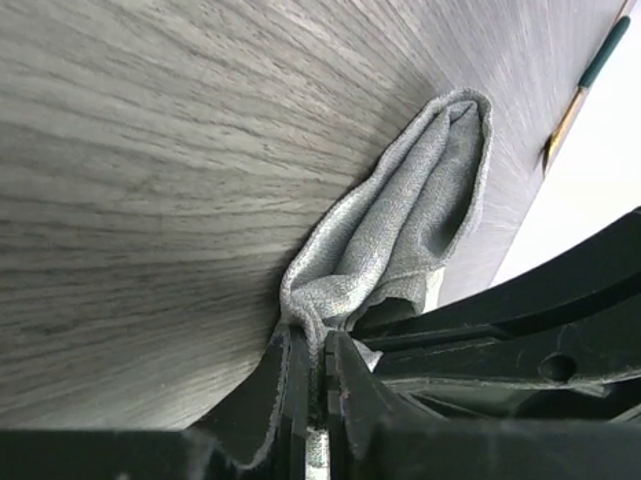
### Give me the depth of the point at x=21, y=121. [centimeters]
6.7 cm from the camera.

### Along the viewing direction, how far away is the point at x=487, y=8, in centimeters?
Approximately 20.4 cm.

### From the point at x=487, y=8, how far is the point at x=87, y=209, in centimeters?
Around 17.6 cm.

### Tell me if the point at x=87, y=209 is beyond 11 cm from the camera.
no

